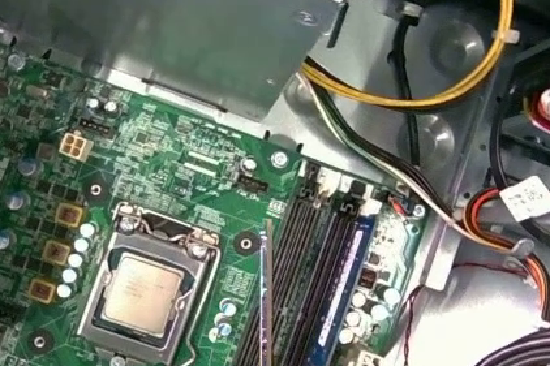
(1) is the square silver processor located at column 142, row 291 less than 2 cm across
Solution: Nope.
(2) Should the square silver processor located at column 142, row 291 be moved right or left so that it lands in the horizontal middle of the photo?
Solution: Right.
